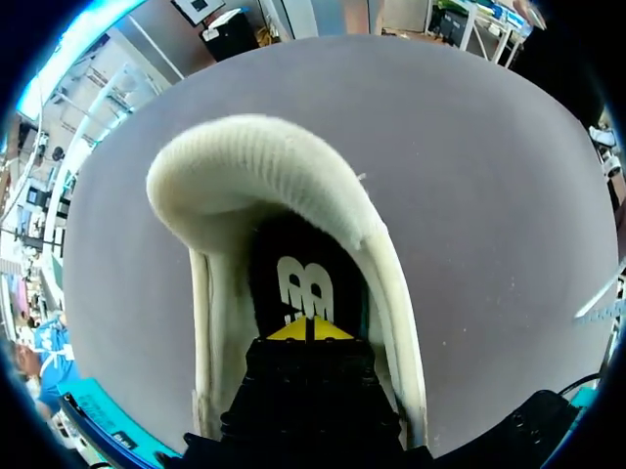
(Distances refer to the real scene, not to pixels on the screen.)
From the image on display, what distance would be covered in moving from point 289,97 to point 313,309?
0.652 ft

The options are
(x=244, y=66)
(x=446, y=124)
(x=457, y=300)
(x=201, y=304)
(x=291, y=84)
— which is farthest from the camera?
(x=244, y=66)

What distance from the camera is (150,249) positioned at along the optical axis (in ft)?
0.577

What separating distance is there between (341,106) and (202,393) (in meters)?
0.223

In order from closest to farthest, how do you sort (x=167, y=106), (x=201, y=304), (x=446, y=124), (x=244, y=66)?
(x=201, y=304) → (x=446, y=124) → (x=244, y=66) → (x=167, y=106)

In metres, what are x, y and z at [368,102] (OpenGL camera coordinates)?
(0.054, 0.130, -0.159)

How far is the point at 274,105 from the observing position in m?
0.178

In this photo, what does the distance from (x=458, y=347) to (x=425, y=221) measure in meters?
0.101

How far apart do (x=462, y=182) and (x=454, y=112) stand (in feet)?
0.279

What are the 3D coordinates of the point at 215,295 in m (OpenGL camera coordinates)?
(-0.035, -0.021, -0.069)

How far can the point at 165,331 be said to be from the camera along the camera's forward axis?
0.512ft

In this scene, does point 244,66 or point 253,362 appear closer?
point 253,362

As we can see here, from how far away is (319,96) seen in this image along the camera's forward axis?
0.558 feet

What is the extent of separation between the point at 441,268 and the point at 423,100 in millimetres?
164

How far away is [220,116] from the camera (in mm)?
190

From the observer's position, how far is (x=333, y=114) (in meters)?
0.163

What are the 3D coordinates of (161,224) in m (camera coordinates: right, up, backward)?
(-0.159, 0.016, -0.178)

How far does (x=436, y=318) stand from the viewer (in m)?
0.119

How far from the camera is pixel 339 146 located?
0.509 ft

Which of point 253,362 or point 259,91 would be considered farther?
point 259,91

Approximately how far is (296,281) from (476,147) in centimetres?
19.7

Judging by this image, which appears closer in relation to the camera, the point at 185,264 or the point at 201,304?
the point at 201,304

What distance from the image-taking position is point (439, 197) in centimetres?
13.3
